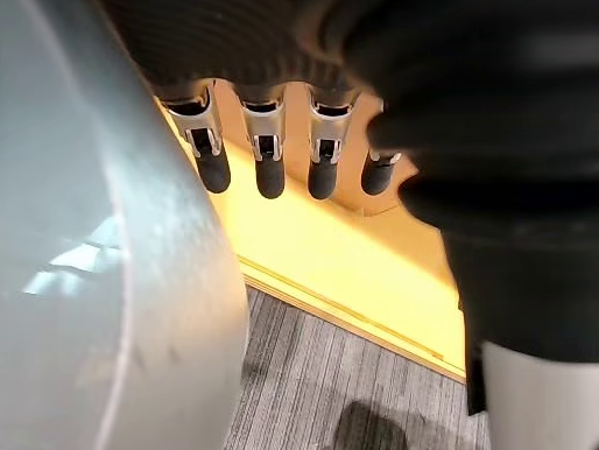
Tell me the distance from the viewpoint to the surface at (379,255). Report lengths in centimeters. The surface at (379,255) sits about 55.0 centimeters away.
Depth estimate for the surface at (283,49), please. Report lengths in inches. I'd estimate 3.0 inches.
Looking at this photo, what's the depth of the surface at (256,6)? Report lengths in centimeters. Depth: 6.5 centimeters.
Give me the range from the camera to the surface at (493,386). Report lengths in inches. It's roughly 2.6 inches from the lens.
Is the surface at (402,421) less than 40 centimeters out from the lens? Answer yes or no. No.
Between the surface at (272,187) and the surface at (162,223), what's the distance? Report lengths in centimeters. It comes to 11.3 centimeters.
